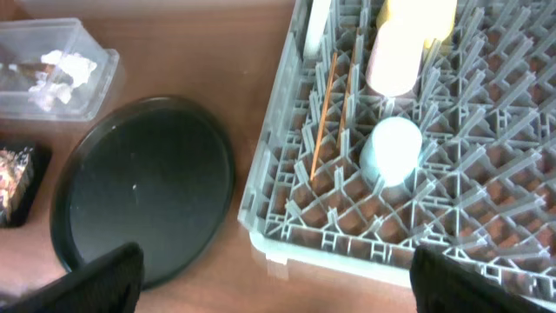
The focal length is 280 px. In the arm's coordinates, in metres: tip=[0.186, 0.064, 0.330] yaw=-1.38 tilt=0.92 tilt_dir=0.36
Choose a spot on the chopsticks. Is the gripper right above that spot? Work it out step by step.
Chopsticks: pixel (323, 113)
Spot straight below the gripper: (327, 289)
Error right in the image ~ 0.015 m
Error up in the image ~ 0.263 m
Image right, in the arm's axes = (cos(yaw), sin(yaw)) = (cos(-1.38), sin(-1.38)) = (0.190, -0.982)
Image up, in the arm's axes = (-sin(yaw), cos(yaw)) = (0.982, 0.190)
Move = error right * image right + error up * image up = 0.015 * (0.190, -0.982) + 0.263 * (0.982, 0.190) = (0.261, 0.035) m
Goal = tip + move = (0.186, 0.064) + (0.261, 0.035) = (0.447, 0.099) m
Length of the move = sqrt(0.261**2 + 0.035**2) = 0.263 m
Lined up (within 0.02 m)? 0.263 >= 0.02, so no
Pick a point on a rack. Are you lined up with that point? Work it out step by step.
Rack: pixel (260, 235)
Spot straight below the gripper: (327, 289)
Error right in the image ~ -0.088 m
Error up in the image ~ 0.070 m
Image right, in the arm's axes = (cos(yaw), sin(yaw)) = (cos(-1.38), sin(-1.38)) = (0.190, -0.982)
Image up, in the arm's axes = (-sin(yaw), cos(yaw)) = (0.982, 0.190)
Move = error right * image right + error up * image up = -0.088 * (0.190, -0.982) + 0.070 * (0.982, 0.190) = (0.052, 0.100) m
Goal = tip + move = (0.186, 0.064) + (0.052, 0.100) = (0.238, 0.164) m
Length of the move = sqrt(0.052**2 + 0.100**2) = 0.113 m
Lined up (within 0.02 m)? 0.113 >= 0.02, so no
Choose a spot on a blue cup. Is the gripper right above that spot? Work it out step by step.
Blue cup: pixel (393, 149)
Spot straight below the gripper: (327, 289)
Error right in the image ~ 0.095 m
Error up in the image ~ 0.147 m
Image right, in the arm's axes = (cos(yaw), sin(yaw)) = (cos(-1.38), sin(-1.38)) = (0.190, -0.982)
Image up, in the arm's axes = (-sin(yaw), cos(yaw)) = (0.982, 0.190)
Move = error right * image right + error up * image up = 0.095 * (0.190, -0.982) + 0.147 * (0.982, 0.190) = (0.162, -0.065) m
Goal = tip + move = (0.186, 0.064) + (0.162, -0.065) = (0.348, -0.001) m
Length of the move = sqrt(0.162**2 + (-0.065)**2) = 0.175 m
Lined up (within 0.02 m)? 0.175 >= 0.02, so no
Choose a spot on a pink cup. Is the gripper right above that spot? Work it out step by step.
Pink cup: pixel (399, 56)
Spot straight below the gripper: (327, 289)
Error right in the image ~ 0.120 m
Error up in the image ~ 0.270 m
Image right, in the arm's axes = (cos(yaw), sin(yaw)) = (cos(-1.38), sin(-1.38)) = (0.190, -0.982)
Image up, in the arm's axes = (-sin(yaw), cos(yaw)) = (0.982, 0.190)
Move = error right * image right + error up * image up = 0.120 * (0.190, -0.982) + 0.270 * (0.982, 0.190) = (0.288, -0.067) m
Goal = tip + move = (0.186, 0.064) + (0.288, -0.067) = (0.474, -0.003) m
Length of the move = sqrt(0.288**2 + (-0.067)**2) = 0.296 m
Lined up (within 0.02 m)? 0.296 >= 0.02, so no
